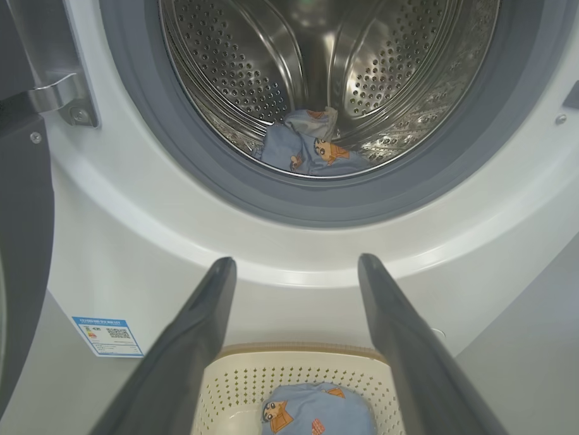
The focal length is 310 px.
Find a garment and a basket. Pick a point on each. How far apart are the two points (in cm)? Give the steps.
Garment: at (315, 413), depth ≈ 39.4 cm
Basket: at (250, 369), depth ≈ 39.0 cm
Difference in the image plane ≈ 10.2 cm
Depth difference = 39.4 - 39.0 = 0.4 cm
Straight-line distance = √(difference in the image plane² + depth difference²) = √(10.2² + 0.4²) = 10.2 cm
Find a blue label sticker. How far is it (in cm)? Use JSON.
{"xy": [107, 332], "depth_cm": 39.2}
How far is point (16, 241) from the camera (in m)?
0.18
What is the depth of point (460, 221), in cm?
32.7
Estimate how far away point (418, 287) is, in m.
0.37
